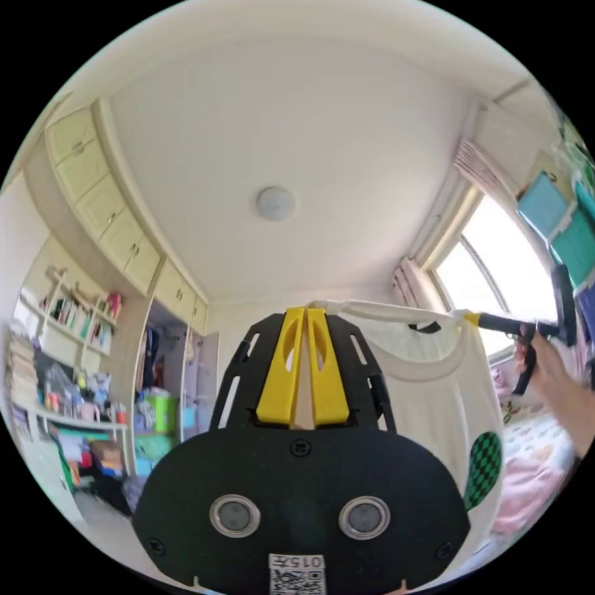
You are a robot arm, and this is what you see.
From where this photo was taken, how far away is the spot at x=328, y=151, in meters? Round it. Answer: The camera is 1.12m from the spot at x=328, y=151.
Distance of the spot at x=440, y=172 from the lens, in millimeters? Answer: The depth is 1213mm.
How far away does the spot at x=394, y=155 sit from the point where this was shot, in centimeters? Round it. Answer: Looks like 113cm.
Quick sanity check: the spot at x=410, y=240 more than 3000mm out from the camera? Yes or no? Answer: No
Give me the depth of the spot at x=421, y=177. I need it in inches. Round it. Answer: 51in or so.
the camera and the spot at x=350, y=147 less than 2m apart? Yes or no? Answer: Yes
